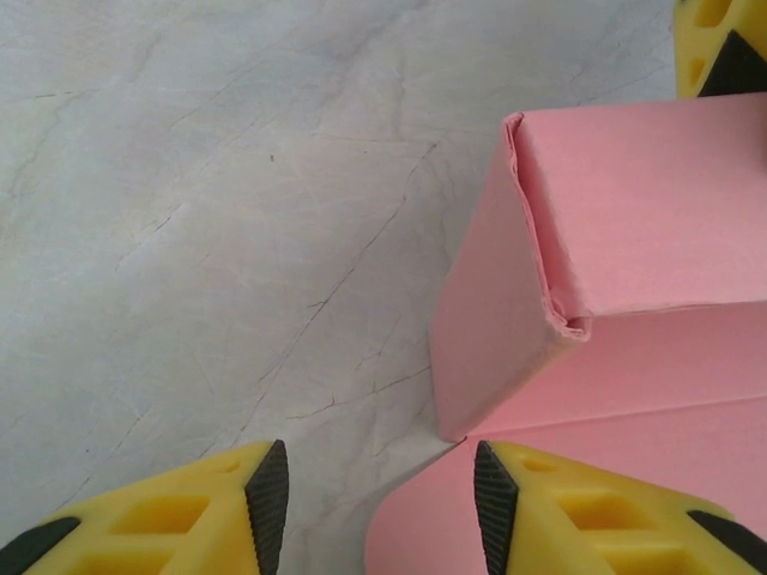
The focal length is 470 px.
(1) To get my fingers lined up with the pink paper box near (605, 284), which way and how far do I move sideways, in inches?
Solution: Right 1.3 inches.
